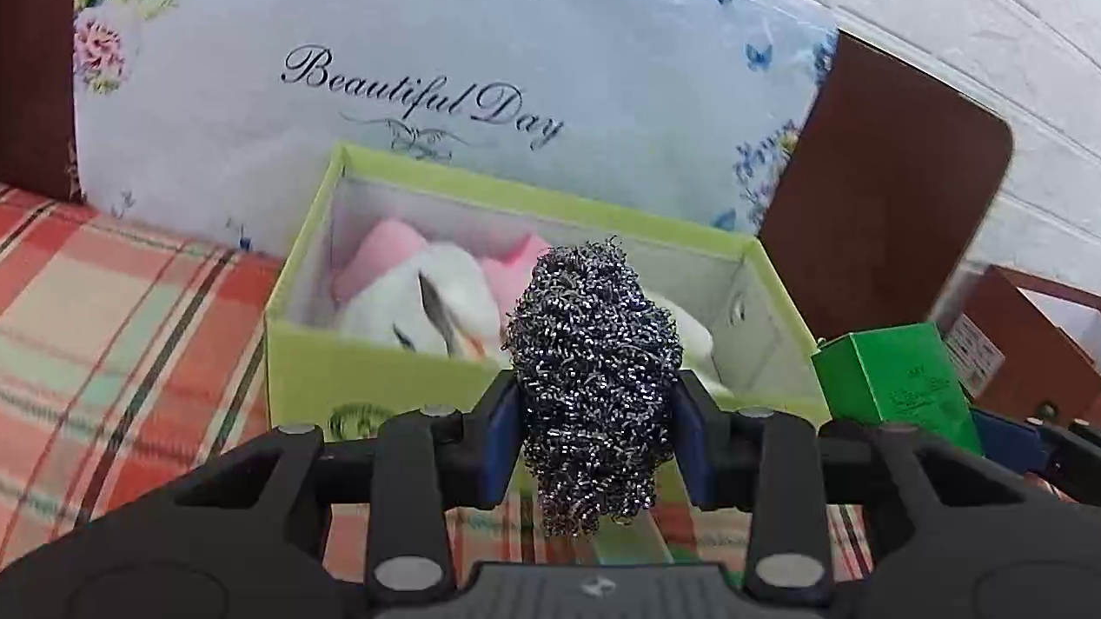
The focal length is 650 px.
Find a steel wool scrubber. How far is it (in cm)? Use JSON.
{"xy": [593, 378], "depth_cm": 13.3}
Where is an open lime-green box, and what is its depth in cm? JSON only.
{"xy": [307, 335], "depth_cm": 23.3}
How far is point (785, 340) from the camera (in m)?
0.373
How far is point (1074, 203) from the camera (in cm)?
53.3
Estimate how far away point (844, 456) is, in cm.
9.2
